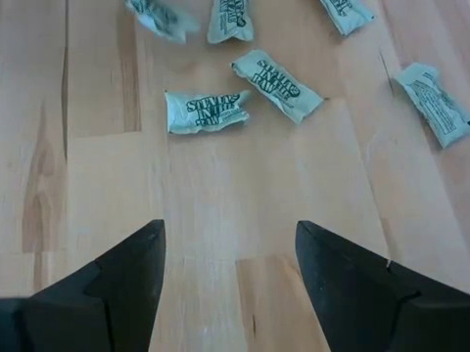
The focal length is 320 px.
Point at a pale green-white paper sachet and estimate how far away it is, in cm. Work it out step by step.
Position in the image: (289, 93)
Edges: (244, 56), (311, 113)
Size in the image = √((311 - 244)² + (113 - 56)²) = 88 px
Actual size ≈ 5.5 cm
Depth = focal length · actual size / size in the image = 320 · 5.5 / 88 = 20.0 cm
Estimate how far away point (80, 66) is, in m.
0.199
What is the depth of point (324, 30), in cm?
21.9
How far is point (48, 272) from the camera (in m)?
0.161
